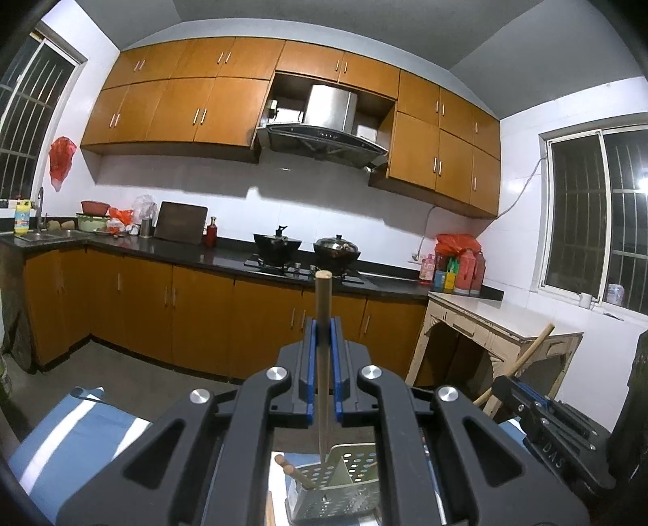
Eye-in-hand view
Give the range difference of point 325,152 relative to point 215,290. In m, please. Point 325,152 sits 0.38 m further back.
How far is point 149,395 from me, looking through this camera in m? Somewhere near 0.99 m.
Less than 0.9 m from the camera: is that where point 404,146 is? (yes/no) No.
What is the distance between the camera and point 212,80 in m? About 1.27 m from the camera.
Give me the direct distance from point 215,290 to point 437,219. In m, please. approx 1.88 m
